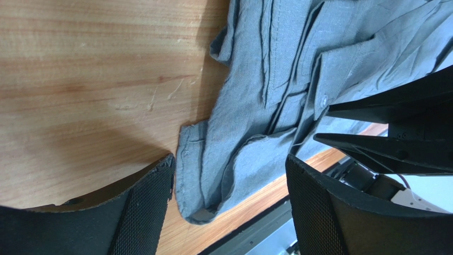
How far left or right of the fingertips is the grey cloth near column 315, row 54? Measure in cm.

I need to move sideways to line up with the grey cloth near column 315, row 54, and the move is 6.2 centimeters right.

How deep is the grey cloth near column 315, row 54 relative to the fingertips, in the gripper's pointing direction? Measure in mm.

The forward distance from the fingertips along the approach axis to the grey cloth near column 315, row 54 is 67 millimeters.

